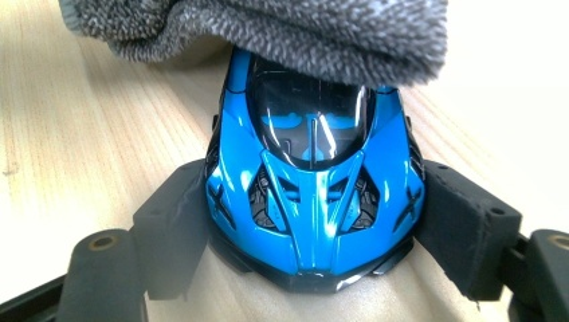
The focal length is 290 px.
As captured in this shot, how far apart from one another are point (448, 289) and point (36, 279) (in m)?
0.13

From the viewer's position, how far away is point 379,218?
0.237ft

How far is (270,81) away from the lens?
0.09 meters

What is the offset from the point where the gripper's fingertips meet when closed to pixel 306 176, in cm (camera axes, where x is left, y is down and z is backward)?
(0.3, -0.3, 3.8)

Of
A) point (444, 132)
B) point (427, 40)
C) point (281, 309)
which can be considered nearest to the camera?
point (427, 40)

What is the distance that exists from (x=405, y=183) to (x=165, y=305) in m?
0.08

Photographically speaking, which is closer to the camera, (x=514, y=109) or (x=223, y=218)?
(x=223, y=218)

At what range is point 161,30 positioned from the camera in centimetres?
11.1

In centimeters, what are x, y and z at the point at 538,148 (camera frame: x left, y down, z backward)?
(-10.4, -0.5, -11.9)

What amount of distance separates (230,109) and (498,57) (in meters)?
0.14

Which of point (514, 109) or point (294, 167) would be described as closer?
point (294, 167)

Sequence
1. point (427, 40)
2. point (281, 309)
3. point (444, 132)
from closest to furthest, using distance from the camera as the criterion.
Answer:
point (427, 40)
point (281, 309)
point (444, 132)

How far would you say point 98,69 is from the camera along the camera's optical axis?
5.73 inches

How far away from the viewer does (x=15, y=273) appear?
97 mm

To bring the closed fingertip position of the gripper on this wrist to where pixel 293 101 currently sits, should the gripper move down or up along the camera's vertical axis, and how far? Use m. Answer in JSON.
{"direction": "up", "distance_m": 0.023}

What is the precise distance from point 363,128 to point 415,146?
1.5 centimetres

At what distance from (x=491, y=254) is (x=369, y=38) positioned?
2.19 inches

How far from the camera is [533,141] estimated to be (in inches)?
4.73

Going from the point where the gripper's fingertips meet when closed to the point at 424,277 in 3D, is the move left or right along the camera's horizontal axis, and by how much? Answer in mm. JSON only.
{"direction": "right", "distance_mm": 37}

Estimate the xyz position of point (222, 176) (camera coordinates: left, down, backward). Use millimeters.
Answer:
(16, 4, -76)

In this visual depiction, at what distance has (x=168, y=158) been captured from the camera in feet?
0.39

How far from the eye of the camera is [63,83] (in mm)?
141

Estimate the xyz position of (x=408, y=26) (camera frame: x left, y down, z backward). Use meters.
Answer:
(-0.029, -0.031, -0.068)

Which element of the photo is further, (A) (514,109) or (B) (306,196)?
(A) (514,109)

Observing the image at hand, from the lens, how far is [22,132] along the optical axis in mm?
127

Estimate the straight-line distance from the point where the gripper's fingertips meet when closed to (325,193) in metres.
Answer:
0.04

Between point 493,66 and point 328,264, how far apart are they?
13.4 cm
